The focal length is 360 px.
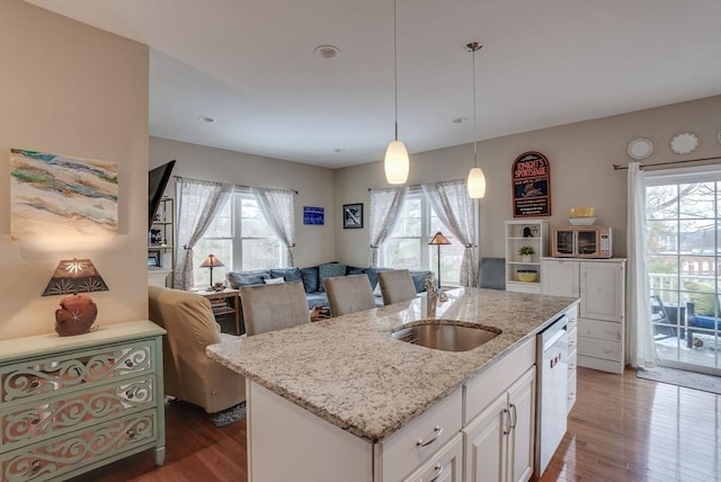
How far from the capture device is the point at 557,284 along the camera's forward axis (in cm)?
404

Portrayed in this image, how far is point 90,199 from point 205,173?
9.79 ft

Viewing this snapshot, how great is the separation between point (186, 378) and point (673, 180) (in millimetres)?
5023

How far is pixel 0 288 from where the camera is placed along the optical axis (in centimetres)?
201

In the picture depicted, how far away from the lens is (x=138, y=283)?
251 cm

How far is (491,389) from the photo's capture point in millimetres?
1512

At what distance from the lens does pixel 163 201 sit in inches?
184

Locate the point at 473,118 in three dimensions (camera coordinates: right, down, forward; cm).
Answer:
(128, -138, 404)

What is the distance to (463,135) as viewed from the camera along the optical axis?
473 centimetres

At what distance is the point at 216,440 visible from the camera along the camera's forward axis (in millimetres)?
2516

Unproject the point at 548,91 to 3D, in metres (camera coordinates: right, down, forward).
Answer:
(1.74, -1.39, 3.32)

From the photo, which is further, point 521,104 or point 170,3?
point 521,104

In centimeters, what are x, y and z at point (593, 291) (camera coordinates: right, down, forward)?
(249, 54, 382)

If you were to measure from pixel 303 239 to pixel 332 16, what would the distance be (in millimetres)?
4420

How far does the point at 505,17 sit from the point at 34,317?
3350 millimetres

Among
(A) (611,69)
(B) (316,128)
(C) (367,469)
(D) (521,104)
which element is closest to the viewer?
(C) (367,469)

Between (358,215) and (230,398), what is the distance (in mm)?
4081

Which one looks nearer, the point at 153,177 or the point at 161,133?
the point at 153,177

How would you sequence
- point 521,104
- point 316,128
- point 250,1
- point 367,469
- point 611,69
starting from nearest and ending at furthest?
1. point 367,469
2. point 250,1
3. point 611,69
4. point 521,104
5. point 316,128

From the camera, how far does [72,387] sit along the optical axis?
1.94 meters

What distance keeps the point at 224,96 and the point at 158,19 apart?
1149 mm

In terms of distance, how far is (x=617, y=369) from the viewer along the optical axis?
145 inches

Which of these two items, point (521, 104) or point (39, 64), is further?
point (521, 104)
